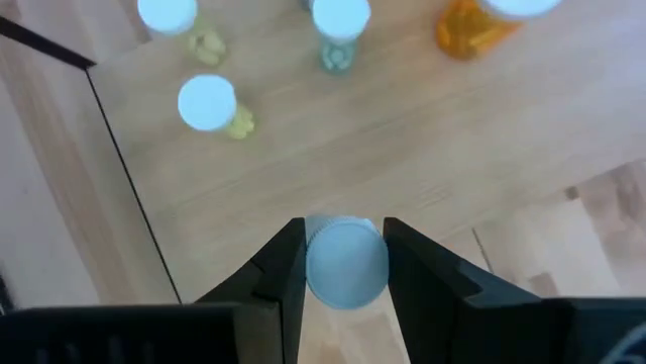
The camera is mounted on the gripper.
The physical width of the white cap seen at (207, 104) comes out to 2.7 cm.
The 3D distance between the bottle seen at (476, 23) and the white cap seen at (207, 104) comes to 15.4 cm.
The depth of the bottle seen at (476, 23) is 18.5 cm.
